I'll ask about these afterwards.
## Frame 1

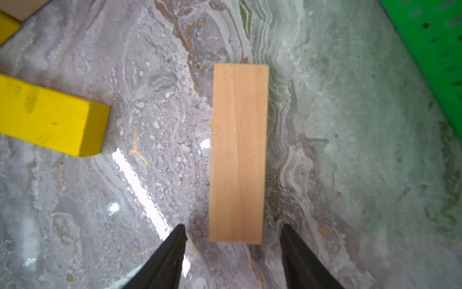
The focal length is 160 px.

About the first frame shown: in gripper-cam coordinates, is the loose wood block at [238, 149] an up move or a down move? Move the hand up.
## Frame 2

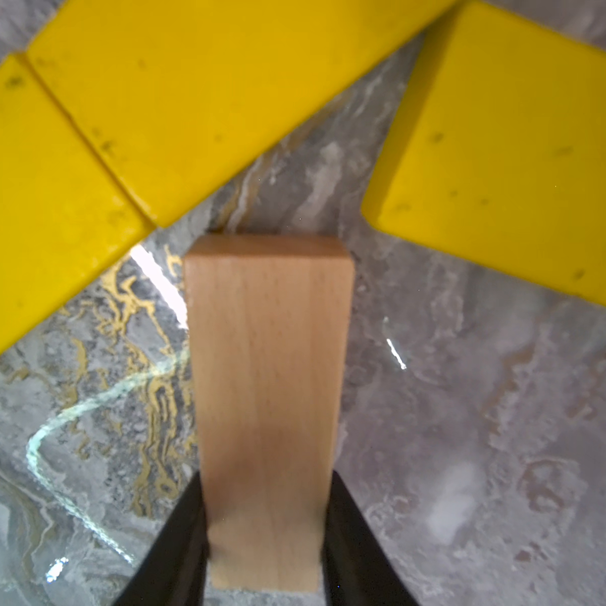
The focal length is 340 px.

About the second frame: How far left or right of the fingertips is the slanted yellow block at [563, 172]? I'd say 4 cm to the right.
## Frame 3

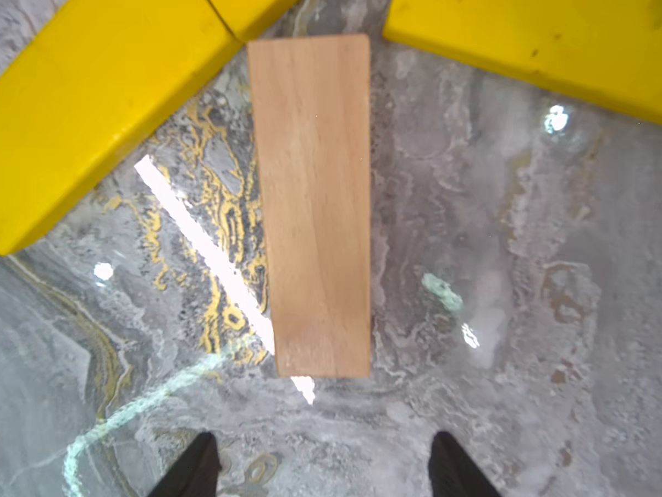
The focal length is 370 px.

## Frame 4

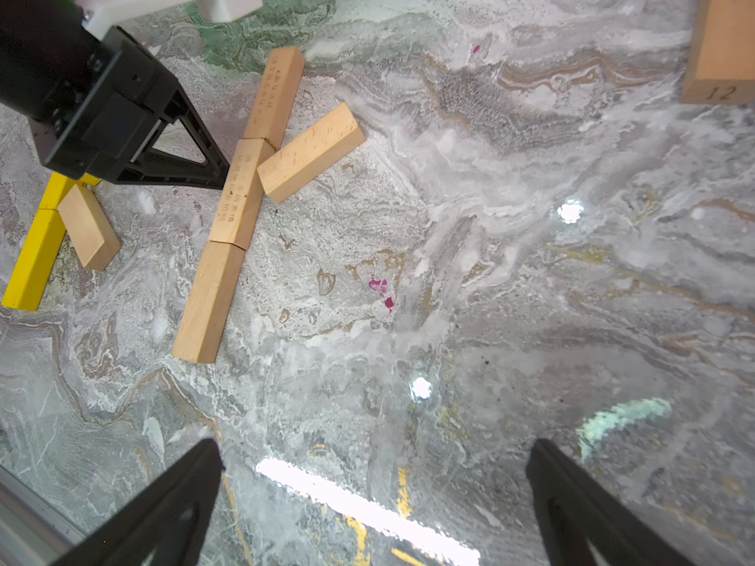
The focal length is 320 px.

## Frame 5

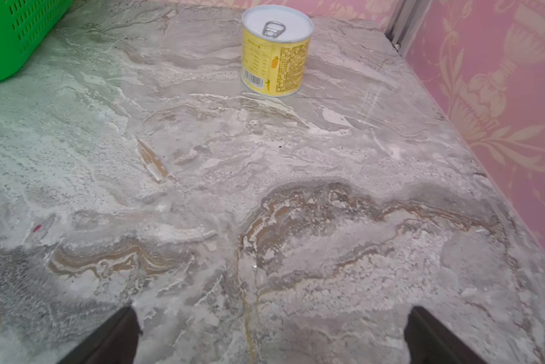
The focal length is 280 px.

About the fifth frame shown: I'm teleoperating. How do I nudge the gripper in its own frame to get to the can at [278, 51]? Looks like 1 cm to the right, 6 cm up and 23 cm forward.
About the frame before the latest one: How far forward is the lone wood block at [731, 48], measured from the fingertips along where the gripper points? The lone wood block at [731, 48] is 11 cm ahead.
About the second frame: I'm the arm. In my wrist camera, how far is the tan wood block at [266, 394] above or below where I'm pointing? A correction of 4 cm up.
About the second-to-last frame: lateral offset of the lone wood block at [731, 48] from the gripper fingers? 16 cm to the right or so.
